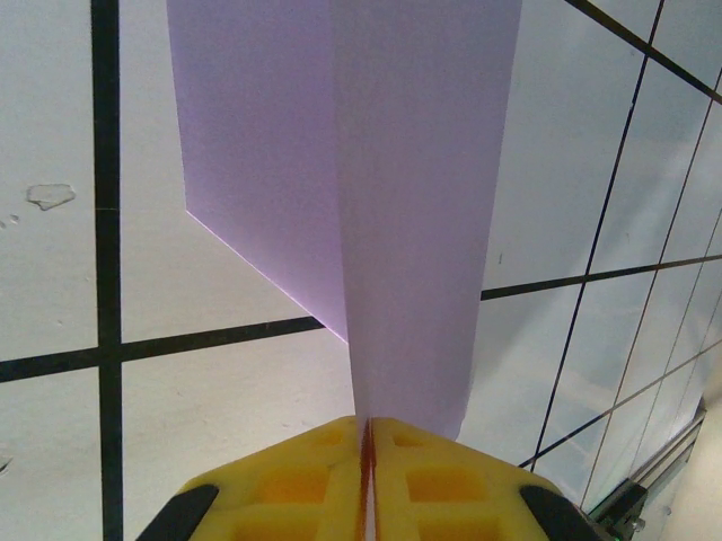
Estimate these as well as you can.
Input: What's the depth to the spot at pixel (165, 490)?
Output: Estimated at 10.1 cm.
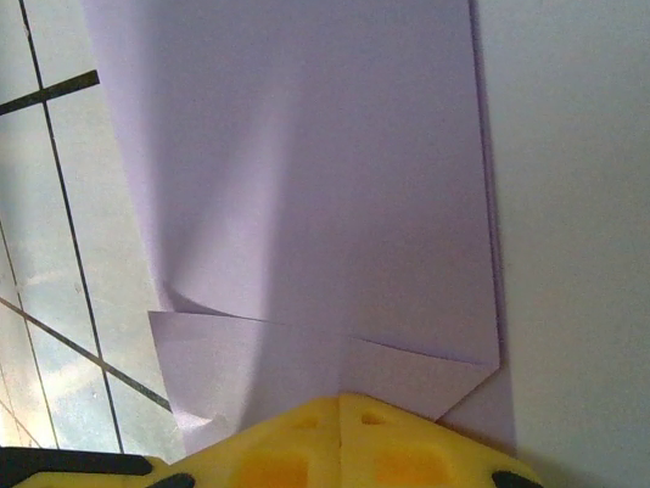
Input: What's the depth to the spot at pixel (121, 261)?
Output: Estimated at 15.0 cm.
